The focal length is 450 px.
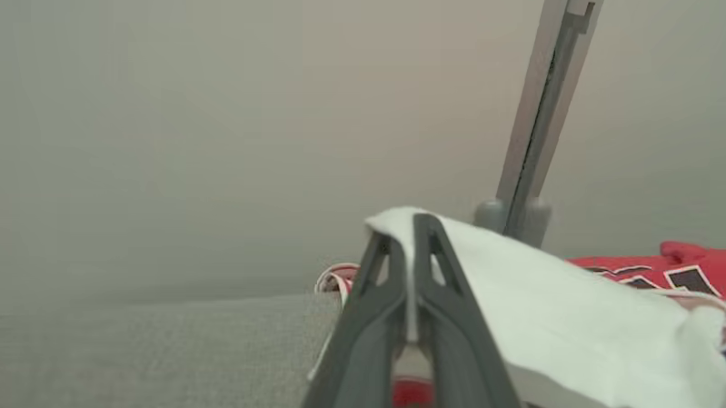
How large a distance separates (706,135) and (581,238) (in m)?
0.228

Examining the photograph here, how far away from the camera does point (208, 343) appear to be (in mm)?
247

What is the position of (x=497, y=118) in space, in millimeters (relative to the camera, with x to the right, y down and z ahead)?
(164, -104, 525)

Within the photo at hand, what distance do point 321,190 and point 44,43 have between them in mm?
298

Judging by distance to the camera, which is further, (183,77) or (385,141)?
(385,141)

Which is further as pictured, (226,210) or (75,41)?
(226,210)

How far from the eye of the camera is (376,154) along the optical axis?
0.532 meters

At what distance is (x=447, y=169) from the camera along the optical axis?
1.822 ft

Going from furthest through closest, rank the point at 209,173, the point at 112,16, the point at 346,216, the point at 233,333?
the point at 346,216 > the point at 209,173 > the point at 112,16 > the point at 233,333

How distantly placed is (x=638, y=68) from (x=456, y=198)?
0.908ft

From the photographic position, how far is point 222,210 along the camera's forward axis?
1.799 ft

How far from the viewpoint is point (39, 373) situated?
0.759 ft

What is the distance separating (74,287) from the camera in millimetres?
587

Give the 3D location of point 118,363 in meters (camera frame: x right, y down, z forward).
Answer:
(-0.121, 0.080, 0.236)

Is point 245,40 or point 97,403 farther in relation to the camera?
point 245,40

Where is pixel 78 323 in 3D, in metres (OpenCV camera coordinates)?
(-0.155, 0.066, 0.261)

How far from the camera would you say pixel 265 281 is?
621 millimetres

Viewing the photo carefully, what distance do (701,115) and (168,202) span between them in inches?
27.12

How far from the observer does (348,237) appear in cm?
59.5

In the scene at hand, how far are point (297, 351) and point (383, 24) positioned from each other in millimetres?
337

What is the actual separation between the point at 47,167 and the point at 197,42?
212 mm

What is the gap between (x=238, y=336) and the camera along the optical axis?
25.2 cm

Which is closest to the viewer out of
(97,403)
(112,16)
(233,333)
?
(97,403)
